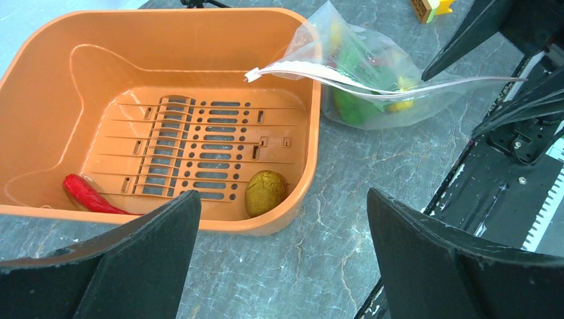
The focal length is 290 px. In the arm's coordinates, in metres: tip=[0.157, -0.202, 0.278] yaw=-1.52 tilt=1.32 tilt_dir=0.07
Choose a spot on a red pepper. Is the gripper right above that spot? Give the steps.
Red pepper: pixel (90, 195)
Going straight down, the gripper lands at: (302, 256)
Gap right in the picture: about -0.292 m
Gap up in the picture: about 0.081 m
Picture right, in the arm's axes = (cos(yaw), sin(yaw)) = (cos(-1.52), sin(-1.52)) = (0.051, -0.999)
Picture up, in the arm's axes = (-sin(yaw), cos(yaw)) = (0.999, 0.051)
Move = gap right * picture right + gap up * picture up = -0.292 * (0.051, -0.999) + 0.081 * (0.999, 0.051) = (0.066, 0.296) m
Target = tip + move = (0.157, -0.202) + (0.066, 0.296) = (0.223, 0.094) m
Distance to move = sqrt(0.066^2 + 0.296^2) = 0.303 m
Lined up (within 0.02 m)? 0.303 >= 0.02, so no
